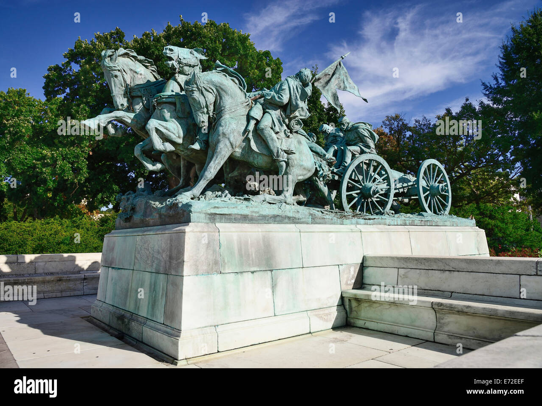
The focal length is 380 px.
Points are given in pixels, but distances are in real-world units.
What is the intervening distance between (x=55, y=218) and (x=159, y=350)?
14.8m

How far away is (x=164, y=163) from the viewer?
26.5ft

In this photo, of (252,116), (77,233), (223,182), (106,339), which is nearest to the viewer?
(106,339)

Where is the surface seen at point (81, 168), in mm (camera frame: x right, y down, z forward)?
(-9026, -1642, 18043)

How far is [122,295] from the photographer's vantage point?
20.4ft

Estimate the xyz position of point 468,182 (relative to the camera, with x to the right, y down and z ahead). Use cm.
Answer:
(1189, -125, 2288)

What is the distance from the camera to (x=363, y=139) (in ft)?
30.5

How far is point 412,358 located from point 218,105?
4976 mm

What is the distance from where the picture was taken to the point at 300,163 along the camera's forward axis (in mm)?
7546

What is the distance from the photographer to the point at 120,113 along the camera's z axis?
24.3 feet

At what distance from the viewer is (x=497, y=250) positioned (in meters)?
15.8

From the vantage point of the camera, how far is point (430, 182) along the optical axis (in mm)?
10204

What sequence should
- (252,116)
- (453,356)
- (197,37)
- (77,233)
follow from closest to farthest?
1. (453,356)
2. (252,116)
3. (77,233)
4. (197,37)

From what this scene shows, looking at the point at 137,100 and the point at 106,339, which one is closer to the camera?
the point at 106,339

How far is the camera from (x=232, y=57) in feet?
67.7

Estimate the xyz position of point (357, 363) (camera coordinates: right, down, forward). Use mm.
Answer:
(989, 1833, 4326)

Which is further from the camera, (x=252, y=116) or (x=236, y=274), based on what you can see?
(x=252, y=116)

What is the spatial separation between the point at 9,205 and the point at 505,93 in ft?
119

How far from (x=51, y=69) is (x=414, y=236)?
20973 millimetres

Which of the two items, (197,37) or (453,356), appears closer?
(453,356)

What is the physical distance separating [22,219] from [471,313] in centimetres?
3086

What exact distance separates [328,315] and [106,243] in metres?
4.41

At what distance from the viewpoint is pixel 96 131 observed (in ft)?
23.2
